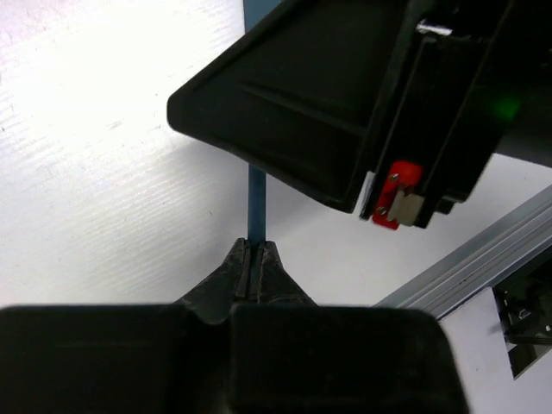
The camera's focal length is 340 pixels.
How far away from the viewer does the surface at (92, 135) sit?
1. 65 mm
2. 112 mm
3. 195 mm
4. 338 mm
3. 195 mm
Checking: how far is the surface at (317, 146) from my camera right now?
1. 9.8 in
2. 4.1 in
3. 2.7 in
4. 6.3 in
2. 4.1 in
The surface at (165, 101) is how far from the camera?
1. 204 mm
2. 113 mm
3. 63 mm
1. 204 mm
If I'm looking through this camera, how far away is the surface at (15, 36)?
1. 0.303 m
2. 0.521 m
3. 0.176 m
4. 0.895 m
3. 0.176 m
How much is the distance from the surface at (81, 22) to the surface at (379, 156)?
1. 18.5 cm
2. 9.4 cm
1. 18.5 cm
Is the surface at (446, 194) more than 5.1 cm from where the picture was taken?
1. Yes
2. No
1. Yes
